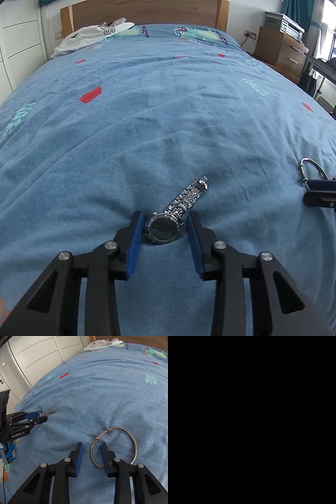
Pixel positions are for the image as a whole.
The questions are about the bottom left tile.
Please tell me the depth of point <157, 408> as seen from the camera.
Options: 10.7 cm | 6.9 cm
10.7 cm
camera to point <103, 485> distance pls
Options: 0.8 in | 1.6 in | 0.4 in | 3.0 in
3.0 in
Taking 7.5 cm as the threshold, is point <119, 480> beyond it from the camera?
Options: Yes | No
No
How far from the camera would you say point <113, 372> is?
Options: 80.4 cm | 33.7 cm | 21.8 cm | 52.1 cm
21.8 cm
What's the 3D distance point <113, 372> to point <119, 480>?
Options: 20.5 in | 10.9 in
10.9 in
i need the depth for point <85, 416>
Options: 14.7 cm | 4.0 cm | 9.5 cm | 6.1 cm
14.7 cm
